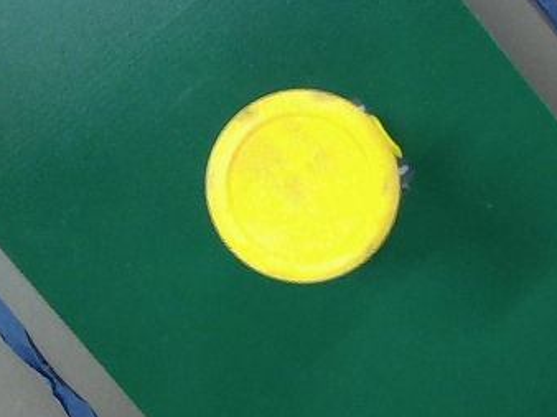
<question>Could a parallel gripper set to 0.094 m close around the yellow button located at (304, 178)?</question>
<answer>Yes</answer>
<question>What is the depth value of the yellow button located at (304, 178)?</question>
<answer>6.8 in</answer>
